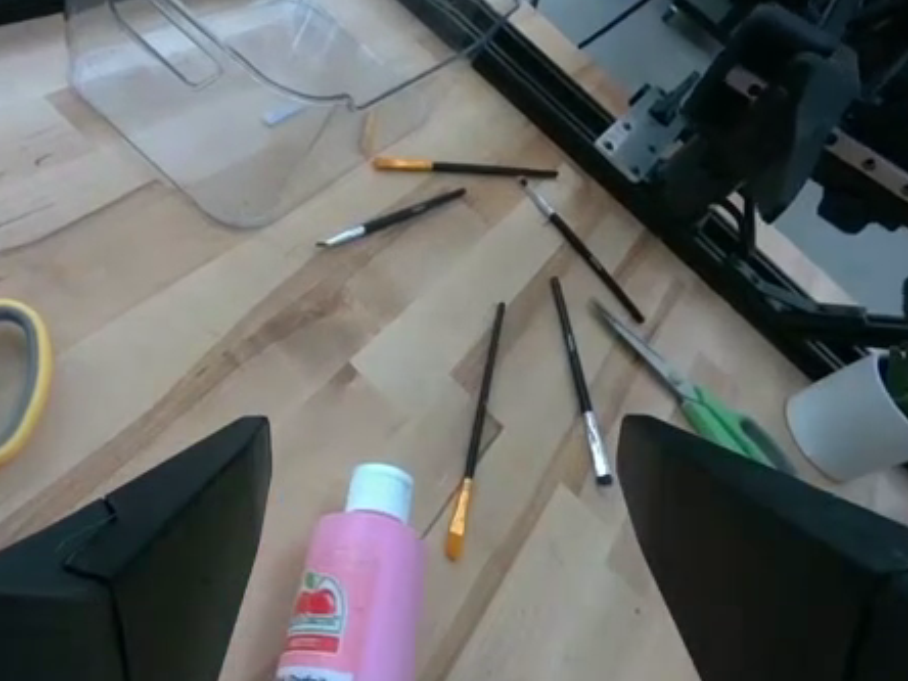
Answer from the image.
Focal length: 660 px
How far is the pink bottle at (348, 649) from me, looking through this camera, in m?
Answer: 0.228 metres
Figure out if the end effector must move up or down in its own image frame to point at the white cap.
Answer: down
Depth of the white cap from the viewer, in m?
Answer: 0.271 metres
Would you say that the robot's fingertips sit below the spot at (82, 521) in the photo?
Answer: no
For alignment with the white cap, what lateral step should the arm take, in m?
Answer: left: 0.014 metres
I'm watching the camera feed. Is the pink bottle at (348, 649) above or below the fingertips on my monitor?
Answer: below
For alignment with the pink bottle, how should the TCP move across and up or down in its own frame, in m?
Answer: left: 0.024 metres; down: 0.127 metres
